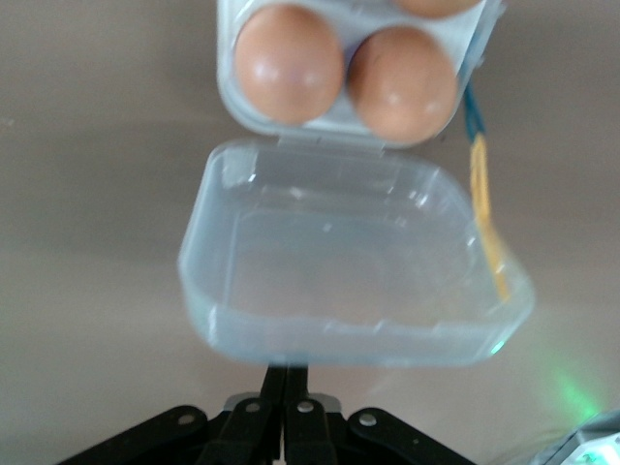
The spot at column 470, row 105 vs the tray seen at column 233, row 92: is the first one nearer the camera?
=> No.
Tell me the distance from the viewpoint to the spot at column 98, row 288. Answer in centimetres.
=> Roughly 26.9 centimetres.
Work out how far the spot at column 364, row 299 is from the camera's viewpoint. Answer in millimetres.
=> Somewhere near 235 millimetres.
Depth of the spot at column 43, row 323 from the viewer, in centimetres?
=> About 28.7 centimetres from the camera.
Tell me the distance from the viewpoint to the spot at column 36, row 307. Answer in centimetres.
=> I'd estimate 27.6 centimetres.
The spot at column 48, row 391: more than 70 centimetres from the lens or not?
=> No.
